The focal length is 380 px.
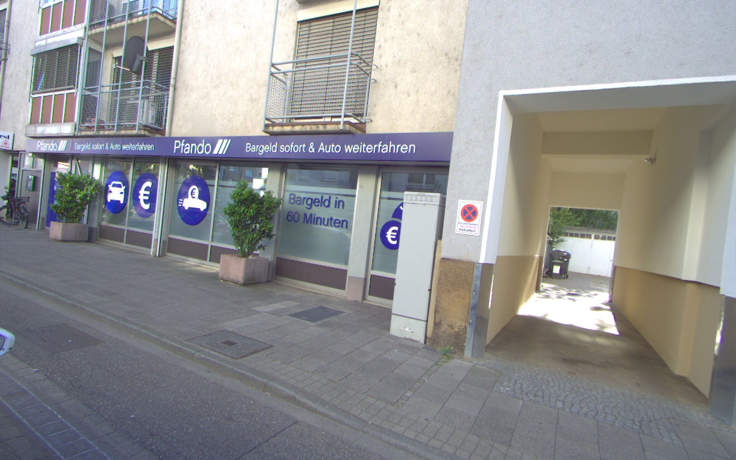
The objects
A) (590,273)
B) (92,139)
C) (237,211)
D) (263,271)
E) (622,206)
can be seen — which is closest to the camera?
(237,211)

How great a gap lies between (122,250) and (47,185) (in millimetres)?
5121

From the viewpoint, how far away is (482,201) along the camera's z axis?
4.56 metres

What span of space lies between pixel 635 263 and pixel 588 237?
64.6 feet

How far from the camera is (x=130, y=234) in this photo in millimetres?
10445

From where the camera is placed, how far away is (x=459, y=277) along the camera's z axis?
4.62 metres

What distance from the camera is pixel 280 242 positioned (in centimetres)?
800

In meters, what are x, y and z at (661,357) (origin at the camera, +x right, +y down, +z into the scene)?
(4.43, 1.71, 5.75)

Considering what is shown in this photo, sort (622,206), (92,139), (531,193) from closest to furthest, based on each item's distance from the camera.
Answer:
1. (531,193)
2. (92,139)
3. (622,206)

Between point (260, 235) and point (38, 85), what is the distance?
1064 centimetres

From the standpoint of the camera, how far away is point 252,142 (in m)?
7.65

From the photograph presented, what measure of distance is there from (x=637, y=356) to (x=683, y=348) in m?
0.80

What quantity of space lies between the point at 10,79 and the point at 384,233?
16.8 meters

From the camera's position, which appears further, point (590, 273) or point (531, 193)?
point (590, 273)

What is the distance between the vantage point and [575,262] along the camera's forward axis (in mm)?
26562

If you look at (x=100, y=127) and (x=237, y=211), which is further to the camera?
(x=100, y=127)

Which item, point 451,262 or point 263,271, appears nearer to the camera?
point 451,262

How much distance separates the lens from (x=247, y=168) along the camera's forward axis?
32.2 feet

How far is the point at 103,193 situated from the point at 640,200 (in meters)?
14.5

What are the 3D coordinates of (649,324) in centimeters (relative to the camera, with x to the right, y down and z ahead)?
(514, 149, 694)

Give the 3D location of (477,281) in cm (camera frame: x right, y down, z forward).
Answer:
(128, 47, 452)

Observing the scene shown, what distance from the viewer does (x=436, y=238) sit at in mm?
4844

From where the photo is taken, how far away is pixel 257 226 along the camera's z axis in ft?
24.9
